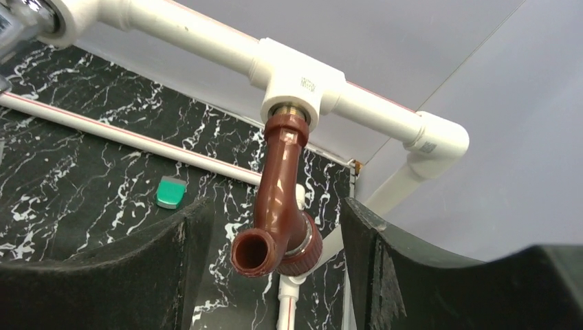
Q1. Is the chrome tap at pixel column 27, row 15 less than 30 cm from the gripper's fingertips?
1: Yes
2: No
A1. 1

Q2. Estimate the camera's range to the dark reddish-brown faucet at pixel column 278, row 247.
1: 29 cm
2: 14 cm
A2. 2

